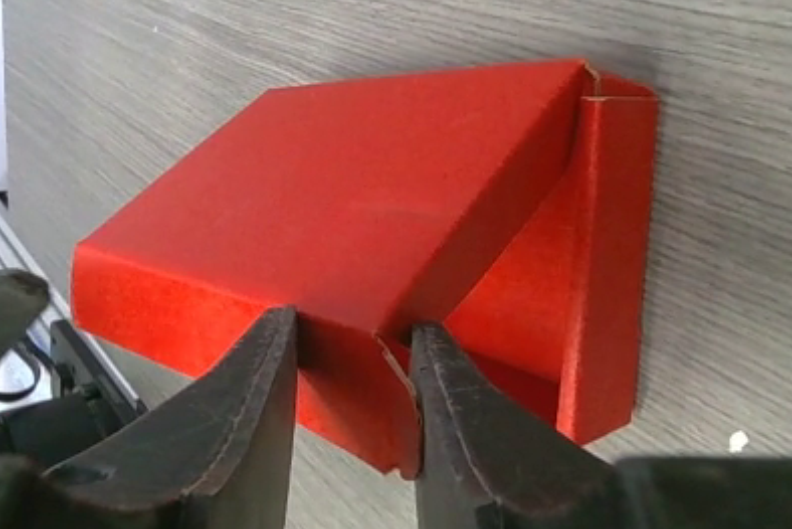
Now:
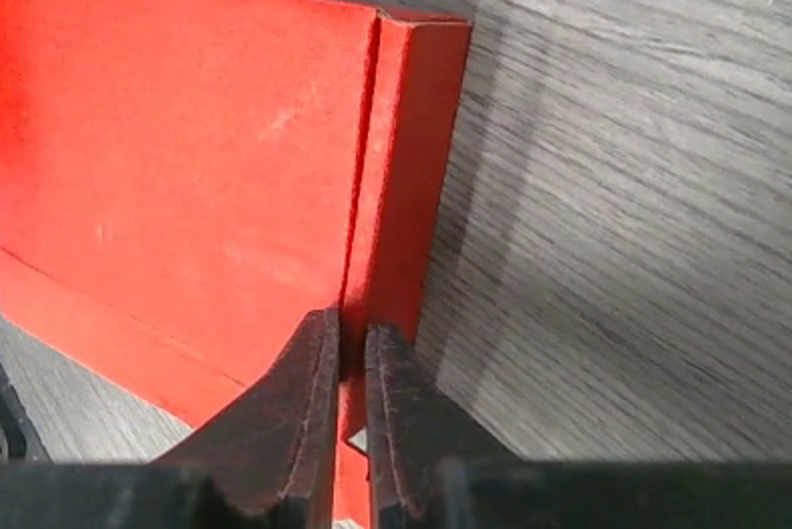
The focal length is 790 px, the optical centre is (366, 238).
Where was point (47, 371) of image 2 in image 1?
hidden
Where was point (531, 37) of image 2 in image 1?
[720, 35]
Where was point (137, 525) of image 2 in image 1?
on the gripper
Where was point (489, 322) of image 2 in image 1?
[701, 279]
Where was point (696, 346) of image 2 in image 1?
out of view
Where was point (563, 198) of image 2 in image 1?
[765, 160]
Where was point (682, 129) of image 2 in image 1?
out of view
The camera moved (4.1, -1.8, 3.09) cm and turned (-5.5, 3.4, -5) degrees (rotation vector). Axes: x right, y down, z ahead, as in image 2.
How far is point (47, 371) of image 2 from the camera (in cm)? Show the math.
Match in image 1: hidden, so can't triangulate
Depth ≈ 35.7 cm
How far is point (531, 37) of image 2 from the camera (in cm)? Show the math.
Match in image 1: (720, 35)
Lens distortion: small
With the camera's turn undone = (720, 35) rotated by (5.5, -3.4, 5) degrees = (693, -12)
Parallax in x = 693 - 531 = 162 px
Pixels from centre = 693 - 366 = 327 px
Depth = (focal length · move right - pixels from centre · move ahead) / parallax = (790 · 4.1 - 327 · 3.09) / 162 = (3239 - 1010.43) / 162 = 2228.57 / 162 = 13.8 cm
